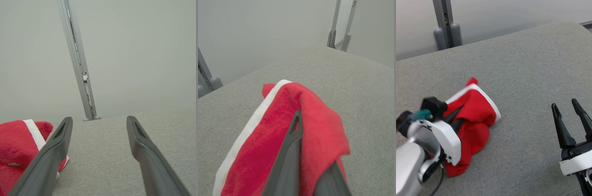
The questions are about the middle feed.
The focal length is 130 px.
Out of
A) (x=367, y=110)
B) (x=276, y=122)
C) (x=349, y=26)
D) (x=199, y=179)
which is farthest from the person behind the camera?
(x=349, y=26)

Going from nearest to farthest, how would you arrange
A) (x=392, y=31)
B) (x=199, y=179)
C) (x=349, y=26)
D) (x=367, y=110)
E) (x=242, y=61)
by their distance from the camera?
(x=199, y=179)
(x=367, y=110)
(x=242, y=61)
(x=392, y=31)
(x=349, y=26)

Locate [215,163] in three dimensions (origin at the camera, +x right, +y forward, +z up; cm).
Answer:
(-11.6, 19.4, -9.5)

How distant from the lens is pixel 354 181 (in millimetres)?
176

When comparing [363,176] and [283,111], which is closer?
[283,111]

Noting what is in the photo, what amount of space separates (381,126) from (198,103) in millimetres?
388

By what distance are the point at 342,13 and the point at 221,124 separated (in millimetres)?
1206

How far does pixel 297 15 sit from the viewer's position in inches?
30.89

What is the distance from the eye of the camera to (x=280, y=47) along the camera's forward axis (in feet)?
2.610

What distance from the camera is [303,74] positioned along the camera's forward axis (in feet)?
1.249

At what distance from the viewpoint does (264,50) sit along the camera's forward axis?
0.723 metres

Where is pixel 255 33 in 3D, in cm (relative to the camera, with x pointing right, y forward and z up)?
(-18.6, 64.3, 29.6)

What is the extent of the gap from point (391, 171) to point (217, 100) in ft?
1.169

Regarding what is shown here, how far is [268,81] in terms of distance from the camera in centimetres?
35.5

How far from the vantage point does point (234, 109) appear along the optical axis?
27.7 cm

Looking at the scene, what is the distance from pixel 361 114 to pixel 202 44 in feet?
1.894

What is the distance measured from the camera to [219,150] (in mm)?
208

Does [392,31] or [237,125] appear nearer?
[237,125]

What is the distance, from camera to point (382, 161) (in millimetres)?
198

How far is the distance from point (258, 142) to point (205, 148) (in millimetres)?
146

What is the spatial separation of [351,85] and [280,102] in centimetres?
27.1

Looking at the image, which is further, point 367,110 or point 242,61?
point 242,61

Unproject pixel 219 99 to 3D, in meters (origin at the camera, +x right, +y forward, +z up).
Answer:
(-0.168, 0.306, -0.004)
